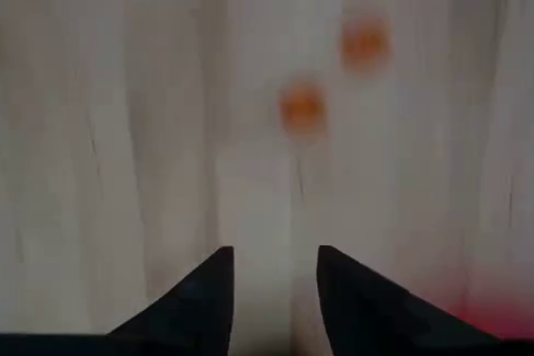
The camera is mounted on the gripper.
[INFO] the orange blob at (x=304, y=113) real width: 2.2 cm
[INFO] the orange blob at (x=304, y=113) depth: 18.3 cm
